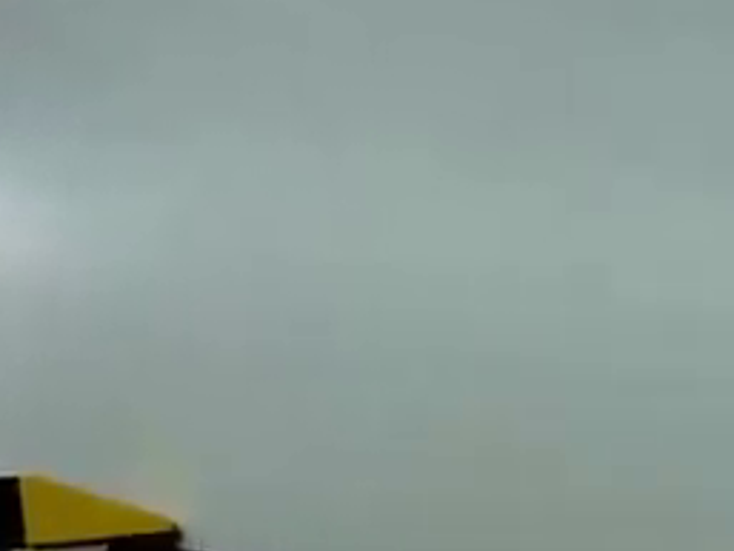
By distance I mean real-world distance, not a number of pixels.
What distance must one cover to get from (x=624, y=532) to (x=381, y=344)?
0.257 feet

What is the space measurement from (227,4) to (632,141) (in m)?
0.21

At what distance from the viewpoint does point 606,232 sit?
139 millimetres

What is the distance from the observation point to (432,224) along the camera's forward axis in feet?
0.54

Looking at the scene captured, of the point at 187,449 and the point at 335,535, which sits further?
the point at 187,449

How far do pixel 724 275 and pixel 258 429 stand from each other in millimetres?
133

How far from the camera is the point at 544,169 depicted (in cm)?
15.4

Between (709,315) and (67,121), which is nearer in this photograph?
(709,315)

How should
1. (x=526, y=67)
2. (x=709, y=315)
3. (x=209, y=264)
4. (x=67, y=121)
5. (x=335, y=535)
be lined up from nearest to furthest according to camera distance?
(x=709, y=315) < (x=335, y=535) < (x=526, y=67) < (x=209, y=264) < (x=67, y=121)

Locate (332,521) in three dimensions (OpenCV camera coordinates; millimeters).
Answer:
(-9, 64, 148)

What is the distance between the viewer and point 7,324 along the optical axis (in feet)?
0.92

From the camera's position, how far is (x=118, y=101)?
0.955ft

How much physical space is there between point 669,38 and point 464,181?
75mm

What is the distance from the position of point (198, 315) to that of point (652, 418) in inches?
5.74

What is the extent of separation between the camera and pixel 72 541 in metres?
0.14

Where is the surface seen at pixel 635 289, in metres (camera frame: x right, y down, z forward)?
(0.062, 0.001, 0.131)

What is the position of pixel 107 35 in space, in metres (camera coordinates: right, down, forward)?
(-0.163, -0.160, 0.340)

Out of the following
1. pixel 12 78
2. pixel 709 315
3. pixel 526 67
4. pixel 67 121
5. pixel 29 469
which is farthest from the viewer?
pixel 12 78

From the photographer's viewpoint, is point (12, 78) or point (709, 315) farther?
point (12, 78)

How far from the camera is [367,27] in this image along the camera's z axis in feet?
0.69

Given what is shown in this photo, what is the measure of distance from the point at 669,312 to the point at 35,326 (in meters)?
0.27

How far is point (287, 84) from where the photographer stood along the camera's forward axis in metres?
0.22

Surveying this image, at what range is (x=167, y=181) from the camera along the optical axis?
238mm
